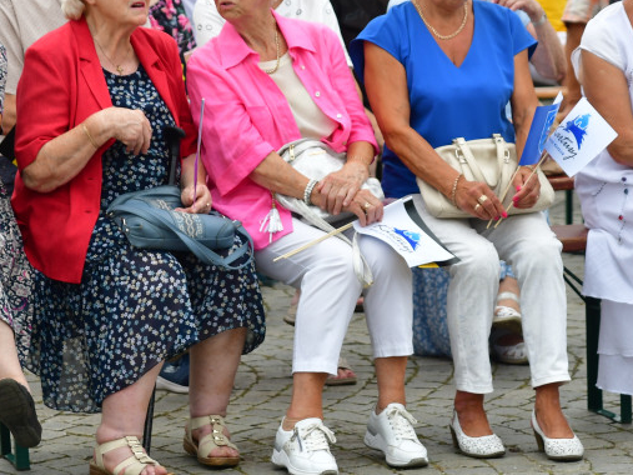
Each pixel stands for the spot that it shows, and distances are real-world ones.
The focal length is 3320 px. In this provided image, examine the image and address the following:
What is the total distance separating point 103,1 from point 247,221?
91 cm

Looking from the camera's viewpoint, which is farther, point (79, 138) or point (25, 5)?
point (25, 5)

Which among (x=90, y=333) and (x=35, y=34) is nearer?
(x=90, y=333)

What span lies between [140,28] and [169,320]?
4.14ft

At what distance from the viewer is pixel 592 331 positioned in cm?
1112

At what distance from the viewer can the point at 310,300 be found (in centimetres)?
1019

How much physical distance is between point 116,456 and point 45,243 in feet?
2.42

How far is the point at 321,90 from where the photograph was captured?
36.3 feet

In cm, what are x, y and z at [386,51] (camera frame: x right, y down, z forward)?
(23, -61, 1085)

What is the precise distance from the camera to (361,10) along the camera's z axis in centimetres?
1404

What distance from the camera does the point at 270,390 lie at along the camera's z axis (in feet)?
39.6

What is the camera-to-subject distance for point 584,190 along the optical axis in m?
11.2

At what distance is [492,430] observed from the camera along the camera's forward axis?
10.8 m

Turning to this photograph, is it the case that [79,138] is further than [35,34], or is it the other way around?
[35,34]

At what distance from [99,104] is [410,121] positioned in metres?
1.27

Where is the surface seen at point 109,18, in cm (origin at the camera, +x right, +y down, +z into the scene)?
(-64, -68, 1029)

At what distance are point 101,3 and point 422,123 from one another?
49.7 inches

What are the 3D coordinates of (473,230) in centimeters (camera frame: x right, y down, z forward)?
(51, -2, 1073)

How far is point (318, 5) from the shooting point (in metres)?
12.8

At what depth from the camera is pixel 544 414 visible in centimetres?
1026

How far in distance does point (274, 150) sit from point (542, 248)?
940 millimetres
